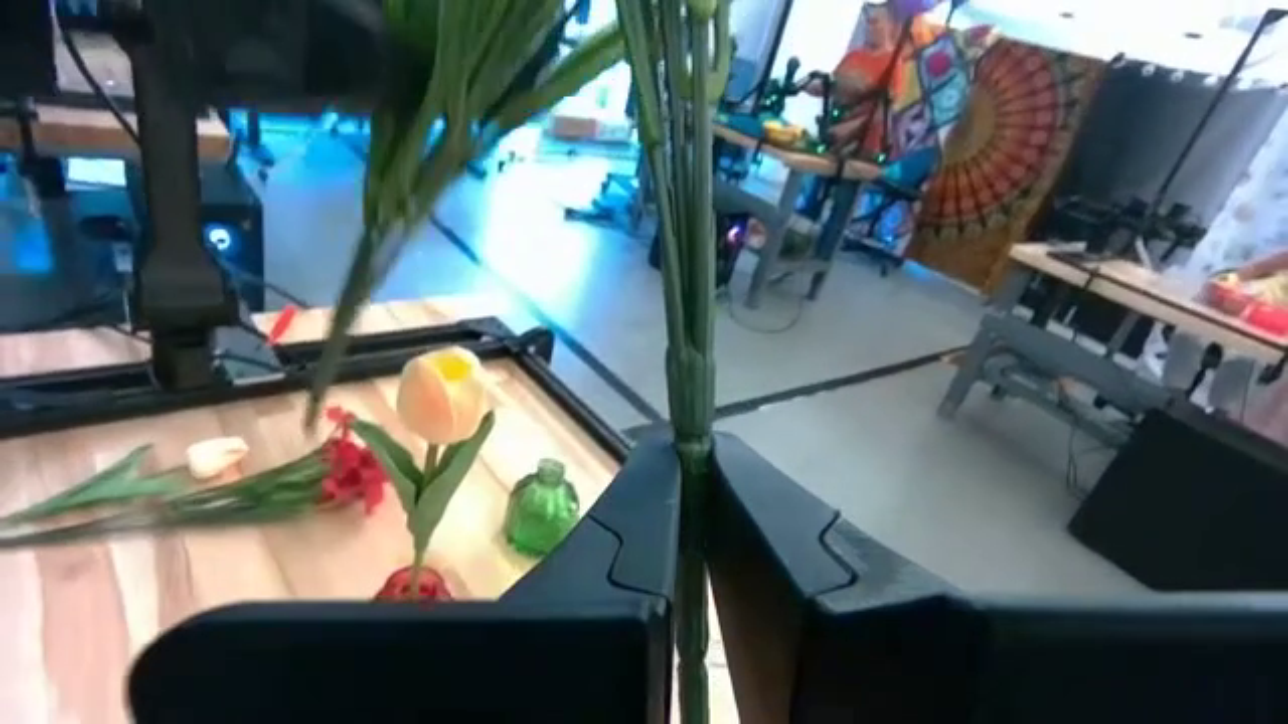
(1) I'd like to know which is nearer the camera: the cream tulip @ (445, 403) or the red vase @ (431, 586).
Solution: cream tulip
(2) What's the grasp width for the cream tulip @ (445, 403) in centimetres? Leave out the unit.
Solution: 3.5
